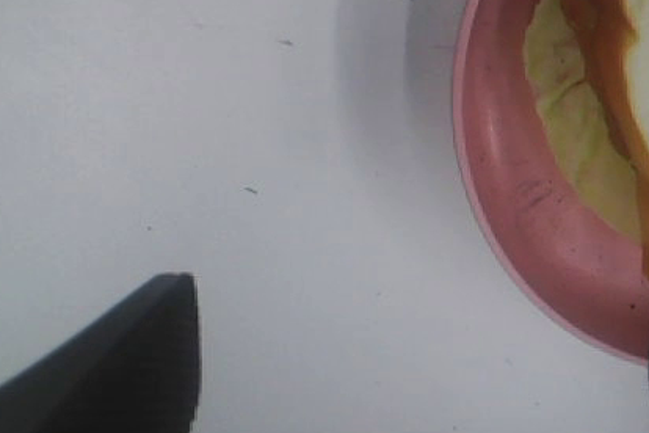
Estimate how far the round pink plate near 497,187 sits to the left or right of the gripper tips. Answer: Right: 1.1 inches.
